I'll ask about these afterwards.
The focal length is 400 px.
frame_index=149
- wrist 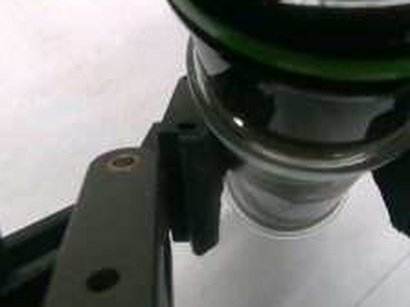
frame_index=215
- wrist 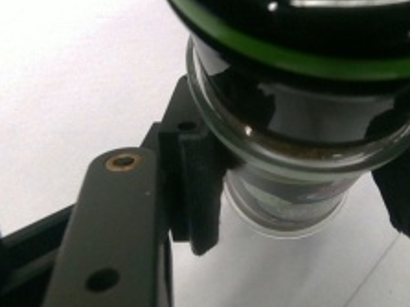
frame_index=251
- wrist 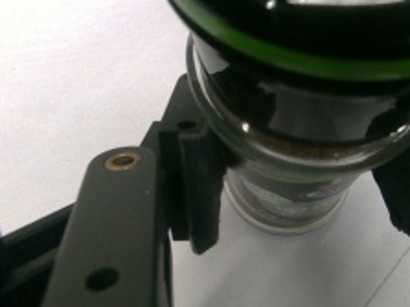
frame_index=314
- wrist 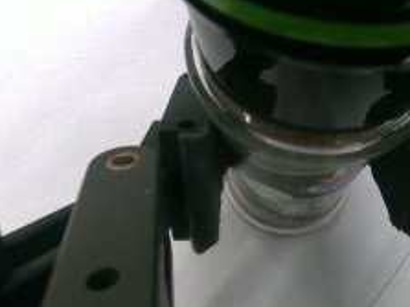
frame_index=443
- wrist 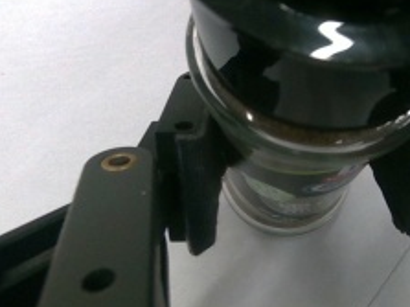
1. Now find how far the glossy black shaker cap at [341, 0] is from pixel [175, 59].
approx. 12.8 cm
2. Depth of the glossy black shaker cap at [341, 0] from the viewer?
approx. 3.1 cm
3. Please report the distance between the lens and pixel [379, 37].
approx. 3.1 cm
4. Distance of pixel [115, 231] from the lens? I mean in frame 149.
approx. 6.3 cm
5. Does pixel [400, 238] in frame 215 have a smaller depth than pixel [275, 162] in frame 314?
no
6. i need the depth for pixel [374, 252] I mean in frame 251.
approx. 12.3 cm
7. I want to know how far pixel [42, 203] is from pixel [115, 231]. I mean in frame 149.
approx. 12.6 cm
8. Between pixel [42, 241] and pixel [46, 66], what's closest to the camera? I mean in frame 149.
pixel [42, 241]
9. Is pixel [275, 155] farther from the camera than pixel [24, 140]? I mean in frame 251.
no
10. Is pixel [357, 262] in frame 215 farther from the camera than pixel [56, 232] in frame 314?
yes
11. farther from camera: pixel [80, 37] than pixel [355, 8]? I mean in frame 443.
yes
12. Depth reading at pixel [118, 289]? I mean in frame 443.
approx. 3.7 cm
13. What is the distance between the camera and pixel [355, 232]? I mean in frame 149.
approx. 16.1 cm
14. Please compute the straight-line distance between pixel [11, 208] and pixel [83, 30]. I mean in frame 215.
approx. 8.5 cm
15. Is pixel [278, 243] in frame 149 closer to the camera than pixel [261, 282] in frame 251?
no
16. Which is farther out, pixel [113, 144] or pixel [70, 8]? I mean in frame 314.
pixel [70, 8]
